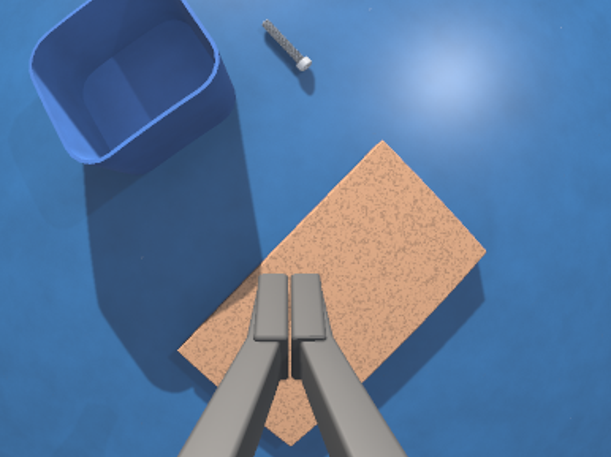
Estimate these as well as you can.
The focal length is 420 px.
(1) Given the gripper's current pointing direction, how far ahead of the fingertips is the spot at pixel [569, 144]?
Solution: 23.5 centimetres.
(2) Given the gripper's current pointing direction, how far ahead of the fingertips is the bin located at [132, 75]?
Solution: 25.7 centimetres.
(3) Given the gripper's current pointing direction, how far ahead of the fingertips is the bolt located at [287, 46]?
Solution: 26.1 centimetres.
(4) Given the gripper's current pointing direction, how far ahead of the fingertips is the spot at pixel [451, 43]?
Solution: 27.9 centimetres.
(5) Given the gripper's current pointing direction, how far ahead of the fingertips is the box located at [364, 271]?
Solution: 15.7 centimetres.
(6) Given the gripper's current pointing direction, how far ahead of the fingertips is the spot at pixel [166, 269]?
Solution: 17.5 centimetres.
